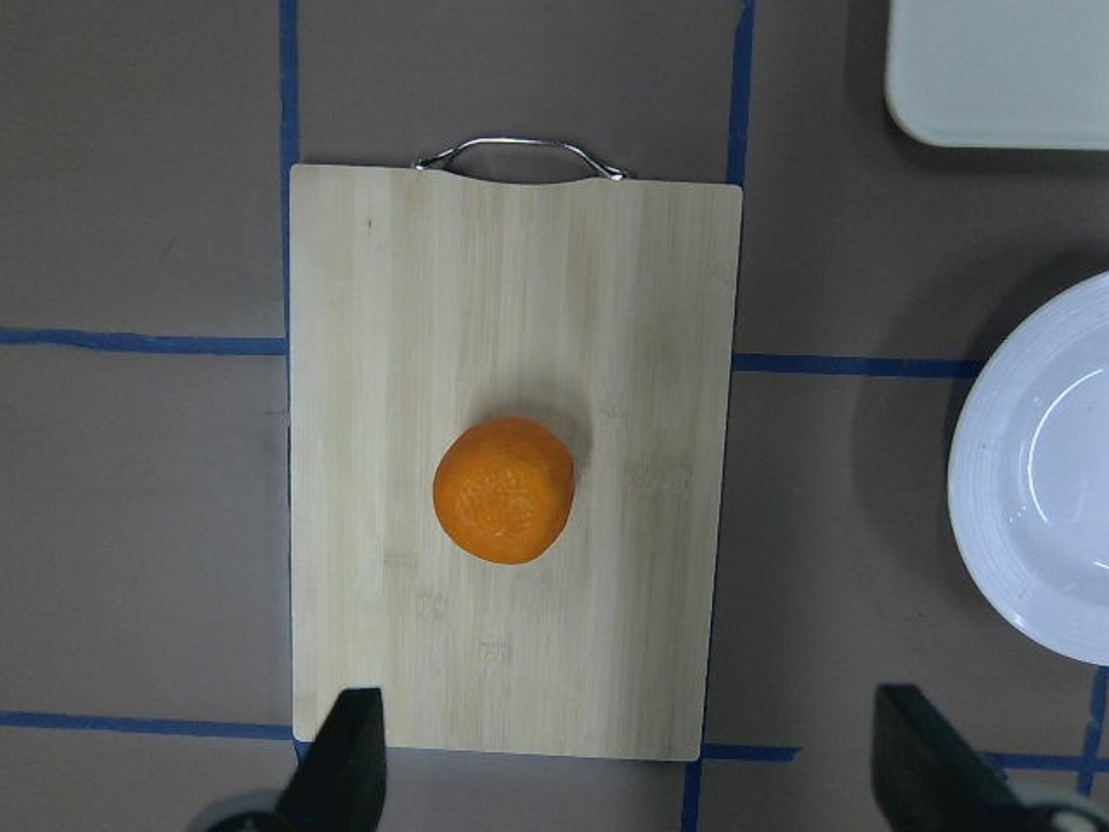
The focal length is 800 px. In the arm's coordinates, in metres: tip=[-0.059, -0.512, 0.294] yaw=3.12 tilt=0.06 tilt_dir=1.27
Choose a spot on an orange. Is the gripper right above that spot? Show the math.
Orange: pixel (503, 489)
Where the gripper would land: (590, 436)
Gap right in the image ≈ -0.044 m
Gap up in the image ≈ -0.013 m
Image right, in the arm's axes = (cos(yaw), sin(yaw)) = (cos(3.12), sin(3.12)) = (-1.000, 0.022)
Image up, in the arm's axes = (-sin(yaw), cos(yaw)) = (-0.022, -1.000)
Move = gap right * image right + gap up * image up = -0.044 * (-1.000, 0.022) + (-0.013) * (-0.022, -1.000) = (0.044, 0.012) m
Target = tip + move = (-0.059, -0.512) + (0.044, 0.012) = (-0.015, -0.500) m
Distance to move = sqrt(0.044^2 + 0.012^2) = 0.046 m
Lined up (within 0.02 m)? 0.046 >= 0.02, so no
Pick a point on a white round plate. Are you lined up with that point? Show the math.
White round plate: pixel (1030, 449)
Where the gripper would land: (590, 436)
Gap right in the image ≈ 0.244 m
Gap up in the image ≈ -0.010 m
Image right, in the arm's axes = (cos(yaw), sin(yaw)) = (cos(3.12), sin(3.12)) = (-1.000, 0.022)
Image up, in the arm's axes = (-sin(yaw), cos(yaw)) = (-0.022, -1.000)
Move = gap right * image right + gap up * image up = 0.244 * (-1.000, 0.022) + (-0.010) * (-0.022, -1.000) = (-0.244, 0.015) m
Target = tip + move = (-0.059, -0.512) + (-0.244, 0.015) = (-0.303, -0.497) m
Distance to move = sqrt((-0.244)^2 + 0.015^2) = 0.244 m
Lined up (within 0.02 m)? 0.244 >= 0.02, so no
